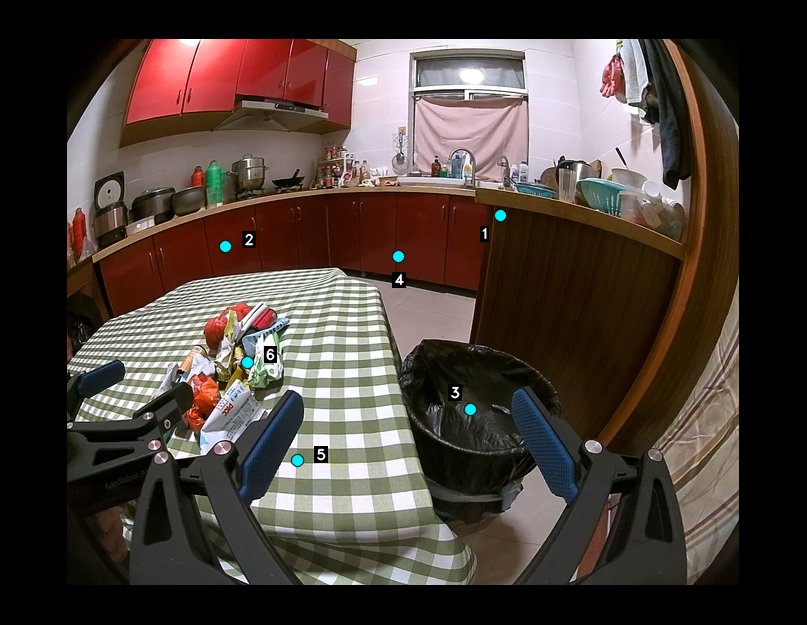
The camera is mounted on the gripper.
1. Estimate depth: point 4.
1912 millimetres.
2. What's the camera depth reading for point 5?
167 millimetres.
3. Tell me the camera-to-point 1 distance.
541 millimetres.
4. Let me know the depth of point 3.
411 millimetres.
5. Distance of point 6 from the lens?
246 millimetres.
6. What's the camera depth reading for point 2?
1205 millimetres.
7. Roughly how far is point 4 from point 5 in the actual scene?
1847 millimetres.
